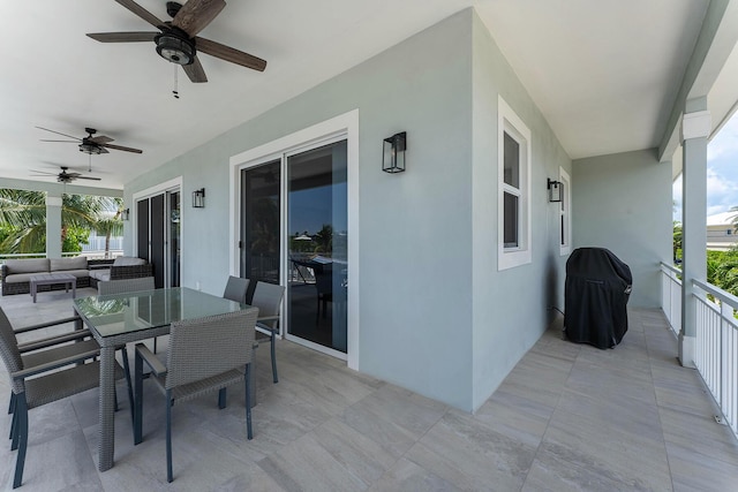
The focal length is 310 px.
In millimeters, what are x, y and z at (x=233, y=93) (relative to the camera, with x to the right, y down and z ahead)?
(-1536, -1725, 3508)

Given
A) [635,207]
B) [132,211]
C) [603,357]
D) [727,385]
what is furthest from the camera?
[132,211]

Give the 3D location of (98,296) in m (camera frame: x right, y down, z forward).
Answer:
(-2.42, 0.45, 2.78)

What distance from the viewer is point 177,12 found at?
2.22 metres

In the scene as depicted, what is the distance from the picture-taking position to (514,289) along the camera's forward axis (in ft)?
9.90

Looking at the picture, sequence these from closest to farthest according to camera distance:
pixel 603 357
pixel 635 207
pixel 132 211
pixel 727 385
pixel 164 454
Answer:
pixel 164 454, pixel 727 385, pixel 603 357, pixel 635 207, pixel 132 211

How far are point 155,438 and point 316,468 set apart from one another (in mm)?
1063

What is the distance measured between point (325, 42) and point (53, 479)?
10.9 feet

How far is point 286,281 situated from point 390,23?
283 cm

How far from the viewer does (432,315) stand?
7.84ft

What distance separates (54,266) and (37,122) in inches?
199

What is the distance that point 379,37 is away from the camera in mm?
2510

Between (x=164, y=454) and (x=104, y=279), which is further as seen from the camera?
(x=104, y=279)

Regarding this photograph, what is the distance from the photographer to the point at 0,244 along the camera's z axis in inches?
352

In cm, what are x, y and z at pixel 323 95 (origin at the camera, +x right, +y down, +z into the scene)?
(-47, -157, 321)

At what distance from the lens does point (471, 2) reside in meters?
2.14

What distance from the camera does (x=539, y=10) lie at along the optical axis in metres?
2.23

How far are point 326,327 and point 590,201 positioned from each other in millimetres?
5692

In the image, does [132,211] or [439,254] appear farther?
[132,211]

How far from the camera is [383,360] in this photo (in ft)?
8.86

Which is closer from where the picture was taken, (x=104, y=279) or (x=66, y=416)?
(x=66, y=416)

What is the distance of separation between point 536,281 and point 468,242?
211cm

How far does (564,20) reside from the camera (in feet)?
7.66
